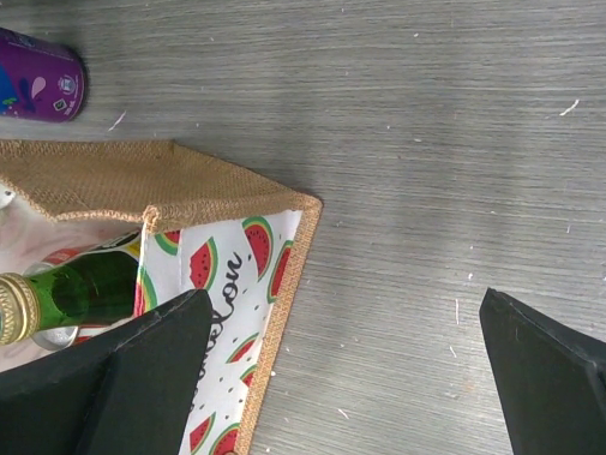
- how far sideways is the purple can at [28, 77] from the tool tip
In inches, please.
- 9.4 inches to the left
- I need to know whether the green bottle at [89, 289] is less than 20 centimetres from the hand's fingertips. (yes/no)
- yes
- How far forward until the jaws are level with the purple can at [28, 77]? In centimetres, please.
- 23.6 centimetres
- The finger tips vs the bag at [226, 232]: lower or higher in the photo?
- lower
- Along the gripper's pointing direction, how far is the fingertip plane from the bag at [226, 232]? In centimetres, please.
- 8.0 centimetres
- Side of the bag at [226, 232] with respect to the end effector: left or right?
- left
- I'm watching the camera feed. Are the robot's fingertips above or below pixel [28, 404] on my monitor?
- above
